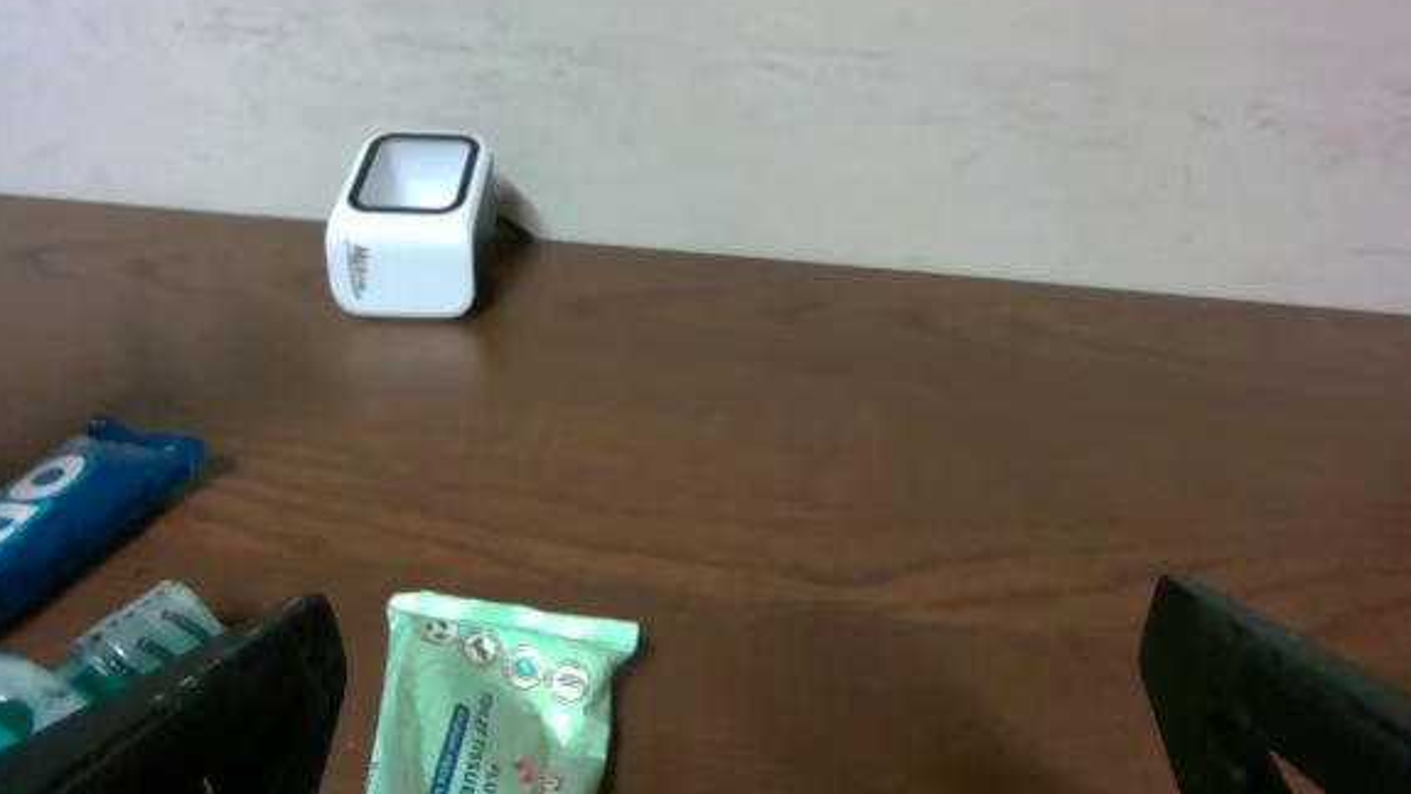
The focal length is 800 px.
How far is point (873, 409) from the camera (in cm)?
43.3
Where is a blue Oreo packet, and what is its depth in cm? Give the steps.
Pixel: (43, 527)
Edge pixels: (20, 478), (86, 563)
Size in pixels = √((86 - 20)² + (563 - 478)²) = 108 px
Physical size ≈ 4.1 cm
Depth = focal length · physical size / size in pixels = 800 · 4.1 / 108 = 30.4 cm
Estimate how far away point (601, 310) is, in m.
0.512
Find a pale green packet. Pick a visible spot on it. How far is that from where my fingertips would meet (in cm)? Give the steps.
Where the fingertips would meet: at (726, 660), depth ≈ 9.5 cm
Pale green packet: at (492, 736), depth ≈ 22.2 cm
Ahead = object depth - fingertip depth = 22.2 - 9.5 = 12.7 cm
Right of the fingertips ≈ -6.5 cm
Down from the fingertips ≈ 6.8 cm
Total distance = √(ahead² + right² + down²) = √(12.7² + (-6.5)² + 6.8²) = 15.8 cm
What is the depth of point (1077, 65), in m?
0.504
